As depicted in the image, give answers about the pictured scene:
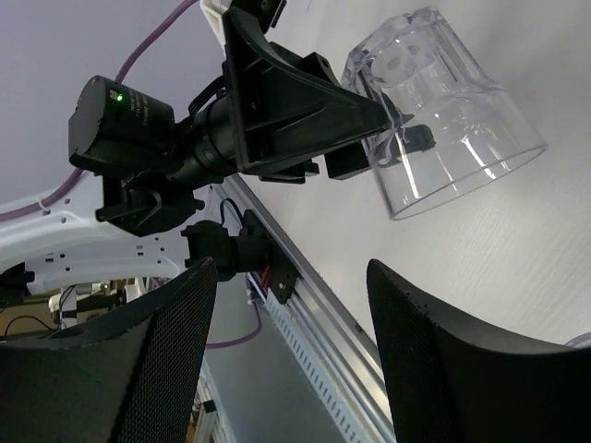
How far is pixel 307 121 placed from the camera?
0.20 meters

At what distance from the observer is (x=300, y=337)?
547 millimetres

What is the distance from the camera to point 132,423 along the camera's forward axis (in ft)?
0.24

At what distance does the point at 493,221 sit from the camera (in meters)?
0.30

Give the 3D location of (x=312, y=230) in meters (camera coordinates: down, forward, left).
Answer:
(0.013, 0.519, -0.022)

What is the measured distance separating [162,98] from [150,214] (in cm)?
47.7

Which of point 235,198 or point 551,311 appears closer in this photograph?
point 551,311

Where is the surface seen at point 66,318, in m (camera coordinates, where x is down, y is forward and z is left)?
(0.221, 0.809, 0.519)

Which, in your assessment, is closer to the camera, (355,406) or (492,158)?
(492,158)

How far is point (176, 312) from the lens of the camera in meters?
0.10

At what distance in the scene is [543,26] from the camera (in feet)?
0.87

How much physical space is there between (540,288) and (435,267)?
0.09 meters

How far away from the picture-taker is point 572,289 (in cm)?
25.3

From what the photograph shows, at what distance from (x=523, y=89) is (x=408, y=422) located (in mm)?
281

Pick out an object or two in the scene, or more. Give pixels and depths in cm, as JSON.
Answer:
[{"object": "held cup", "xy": [443, 120], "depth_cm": 16.6}]

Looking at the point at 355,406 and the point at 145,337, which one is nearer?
the point at 145,337

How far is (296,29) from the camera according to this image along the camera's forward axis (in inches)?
21.55

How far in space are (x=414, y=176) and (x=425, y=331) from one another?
4.15 inches
